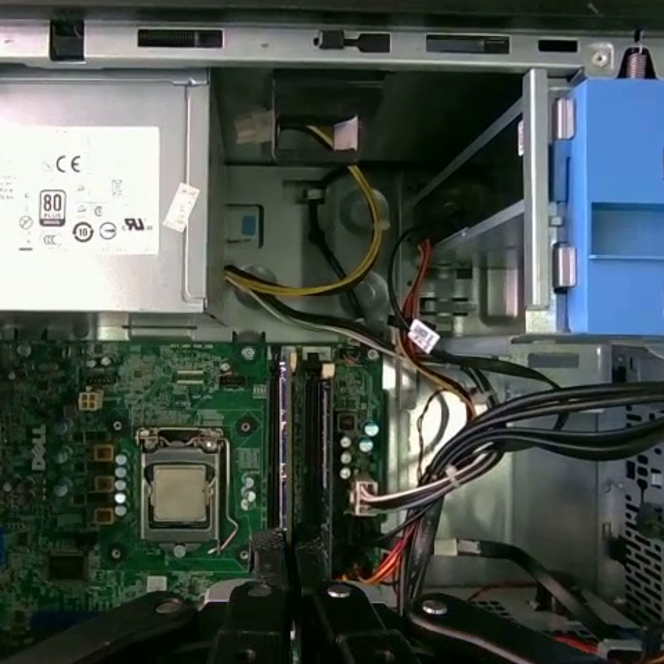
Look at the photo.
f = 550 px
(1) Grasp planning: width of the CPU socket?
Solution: 4.5 centimetres.
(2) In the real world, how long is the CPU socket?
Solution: 6.6 centimetres.
